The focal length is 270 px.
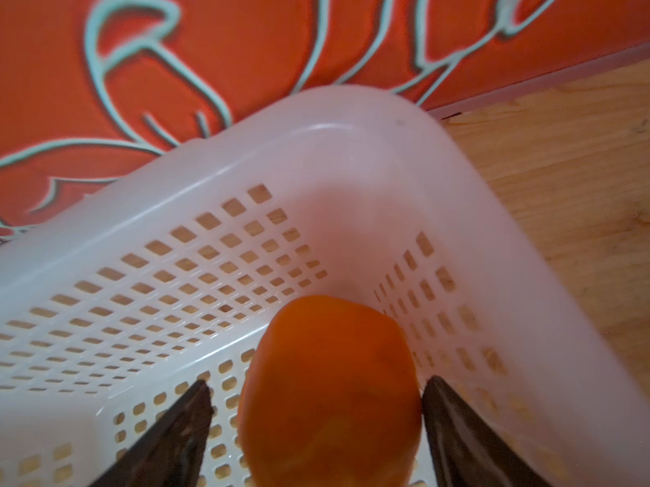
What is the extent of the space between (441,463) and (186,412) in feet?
0.26

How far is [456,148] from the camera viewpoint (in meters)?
0.07

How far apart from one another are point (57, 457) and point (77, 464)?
0.040ft

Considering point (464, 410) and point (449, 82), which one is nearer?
point (464, 410)

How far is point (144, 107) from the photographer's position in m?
0.18

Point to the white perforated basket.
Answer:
[317, 126]

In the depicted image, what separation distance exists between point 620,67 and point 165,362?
1.097ft

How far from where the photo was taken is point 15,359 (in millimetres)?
129

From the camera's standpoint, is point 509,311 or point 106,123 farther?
point 106,123

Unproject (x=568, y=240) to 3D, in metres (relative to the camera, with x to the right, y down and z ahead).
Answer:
(0.133, -0.001, 0.151)

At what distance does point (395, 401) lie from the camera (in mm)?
93

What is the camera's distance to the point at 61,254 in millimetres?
97

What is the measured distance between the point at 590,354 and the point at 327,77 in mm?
174

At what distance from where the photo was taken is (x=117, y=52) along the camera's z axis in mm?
147

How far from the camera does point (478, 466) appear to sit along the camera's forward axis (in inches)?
2.69

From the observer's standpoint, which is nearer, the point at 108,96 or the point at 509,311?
the point at 509,311

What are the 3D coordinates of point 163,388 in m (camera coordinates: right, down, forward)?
(-0.105, 0.087, 0.176)

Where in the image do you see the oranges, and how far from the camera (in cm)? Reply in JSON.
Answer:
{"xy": [328, 391], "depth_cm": 9.2}

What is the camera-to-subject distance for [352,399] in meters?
0.09
